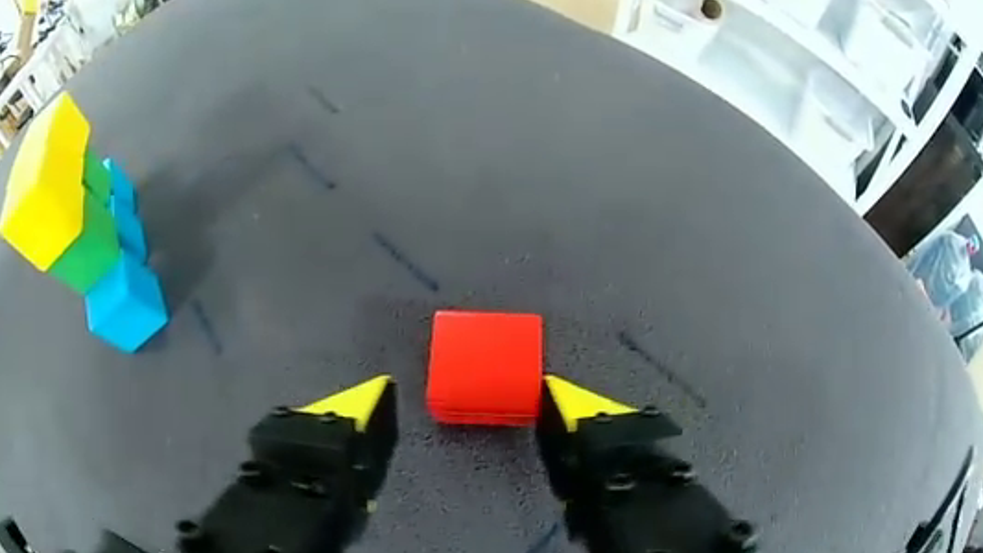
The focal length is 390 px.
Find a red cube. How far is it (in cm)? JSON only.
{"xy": [487, 354], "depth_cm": 10.3}
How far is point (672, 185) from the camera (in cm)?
17.0
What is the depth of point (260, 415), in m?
0.118
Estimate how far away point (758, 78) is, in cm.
112.2
